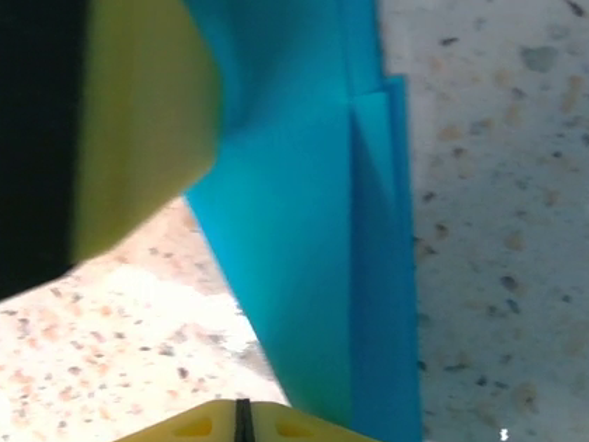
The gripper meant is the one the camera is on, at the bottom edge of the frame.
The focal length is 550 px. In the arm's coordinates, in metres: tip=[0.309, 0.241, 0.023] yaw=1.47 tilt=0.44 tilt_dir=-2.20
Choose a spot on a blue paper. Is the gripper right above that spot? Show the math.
Blue paper: at (300, 205)
Where the gripper would land: (271, 389)
Gap right in the image ~ 0.006 m
Gap up in the image ~ 0.037 m
Image right, in the arm's axes = (cos(yaw), sin(yaw)) = (cos(1.47), sin(1.47)) = (0.101, 0.995)
Image up, in the arm's axes = (-sin(yaw), cos(yaw)) = (-0.995, 0.101)
Move = gap right * image right + gap up * image up = 0.006 * (0.101, 0.995) + 0.037 * (-0.995, 0.101) = (-0.036, 0.010) m
Target = tip + move = (0.309, 0.241) + (-0.036, 0.010) = (0.273, 0.251) m
Length of the move = sqrt((-0.036)**2 + 0.010**2) = 0.037 m
Lined up (within 0.02 m)? 0.037 >= 0.02, so no
